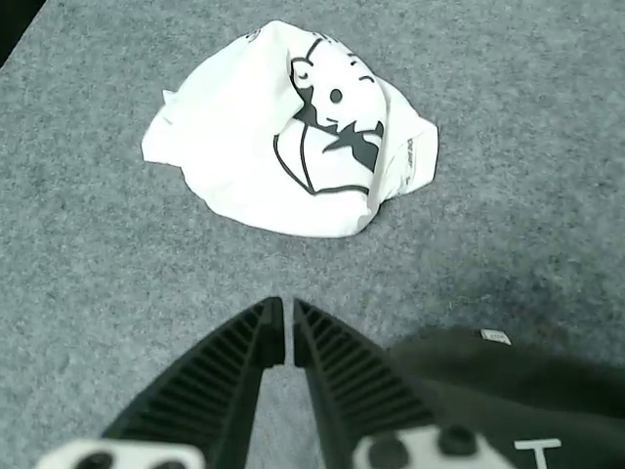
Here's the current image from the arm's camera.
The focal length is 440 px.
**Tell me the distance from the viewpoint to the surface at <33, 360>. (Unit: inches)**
That's 12.0 inches.

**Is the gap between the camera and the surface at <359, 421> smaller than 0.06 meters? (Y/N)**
N

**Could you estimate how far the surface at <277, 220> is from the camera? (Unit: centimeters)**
I'd say 30.0 centimeters.

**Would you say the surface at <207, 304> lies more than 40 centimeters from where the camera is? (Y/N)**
N

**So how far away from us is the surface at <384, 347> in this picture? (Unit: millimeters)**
Looks like 279 millimeters.

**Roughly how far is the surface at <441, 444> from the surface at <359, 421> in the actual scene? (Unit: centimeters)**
It comes to 1.6 centimeters.

